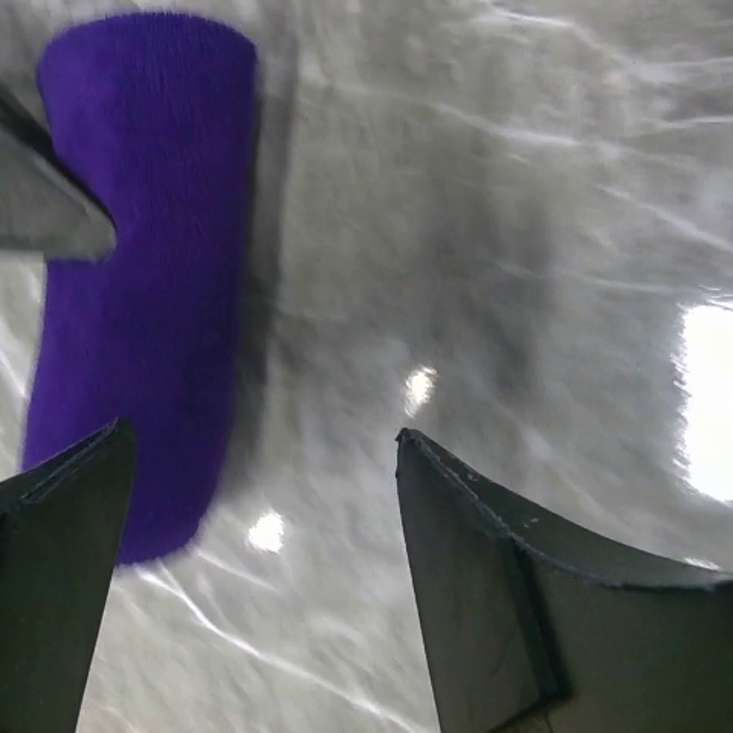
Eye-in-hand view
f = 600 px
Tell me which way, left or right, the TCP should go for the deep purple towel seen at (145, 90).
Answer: Left, I think.
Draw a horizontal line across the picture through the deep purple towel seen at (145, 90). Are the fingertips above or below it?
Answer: In the picture, the fingertips are below the deep purple towel seen at (145, 90).
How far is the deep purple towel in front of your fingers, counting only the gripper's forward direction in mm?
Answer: The deep purple towel: 77 millimeters.
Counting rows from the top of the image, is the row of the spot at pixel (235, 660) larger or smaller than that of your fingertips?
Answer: The row number is larger for the spot at pixel (235, 660).
